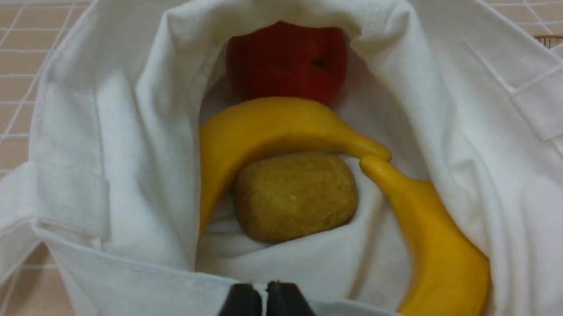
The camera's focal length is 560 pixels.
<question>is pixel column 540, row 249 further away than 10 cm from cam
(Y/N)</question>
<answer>Y</answer>
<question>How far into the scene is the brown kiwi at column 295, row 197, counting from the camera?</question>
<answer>Its depth is about 29.1 cm.</answer>
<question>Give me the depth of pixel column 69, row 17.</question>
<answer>59.2 cm from the camera.</answer>
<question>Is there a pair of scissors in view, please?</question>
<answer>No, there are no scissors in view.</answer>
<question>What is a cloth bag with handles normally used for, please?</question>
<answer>It is normally used for carrying things such as groceries.</answer>
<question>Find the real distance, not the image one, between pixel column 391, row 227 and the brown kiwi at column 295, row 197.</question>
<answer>Looks like 5.9 cm.</answer>
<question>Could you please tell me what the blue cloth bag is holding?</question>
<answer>The cloth bag is actually white, and it is holding what look like pieces of fruit.</answer>
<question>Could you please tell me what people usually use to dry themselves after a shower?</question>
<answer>A towel</answer>
